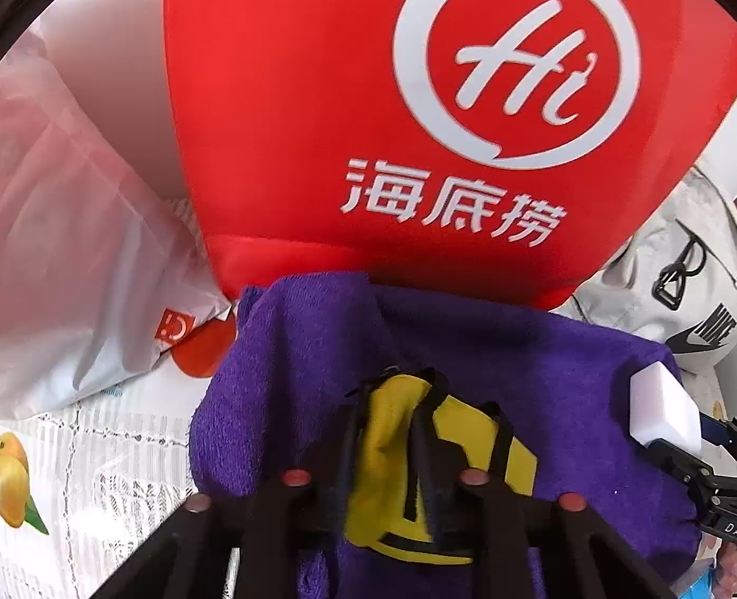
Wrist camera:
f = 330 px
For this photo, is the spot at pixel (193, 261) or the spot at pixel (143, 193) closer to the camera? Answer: The spot at pixel (143, 193)
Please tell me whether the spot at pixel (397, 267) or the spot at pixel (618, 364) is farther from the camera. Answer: The spot at pixel (618, 364)
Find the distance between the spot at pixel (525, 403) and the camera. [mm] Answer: ~177 mm
